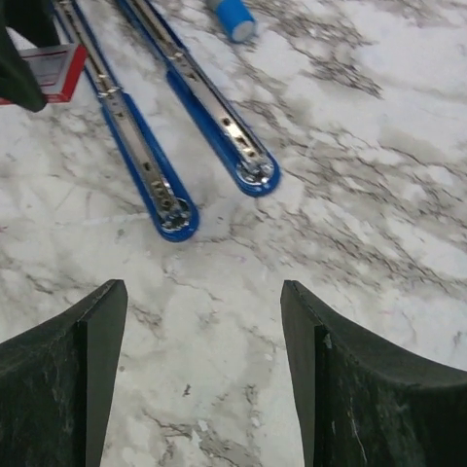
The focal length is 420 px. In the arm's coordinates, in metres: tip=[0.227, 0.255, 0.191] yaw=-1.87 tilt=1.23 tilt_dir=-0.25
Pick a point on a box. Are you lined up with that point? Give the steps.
Box: at (55, 62)
Spot straight below the gripper: (251, 342)
Gap right in the picture ≈ -0.111 m
Gap up in the picture ≈ 0.168 m
Picture right, in the arm's axes = (cos(yaw), sin(yaw)) = (cos(-1.87), sin(-1.87)) = (-0.295, -0.956)
Picture up, in the arm's axes = (-sin(yaw), cos(yaw)) = (0.956, -0.295)
Move = gap right × picture right + gap up × picture up = -0.111 × (-0.295, -0.956) + 0.168 × (0.956, -0.295) = (0.193, 0.057) m
New position = tip + move = (0.227, 0.255) + (0.193, 0.057) = (0.420, 0.312) m
Distance to move = √(0.193² + 0.057²) = 0.201 m
Lined up (within 0.02 m)? 0.201 ≥ 0.02, so no
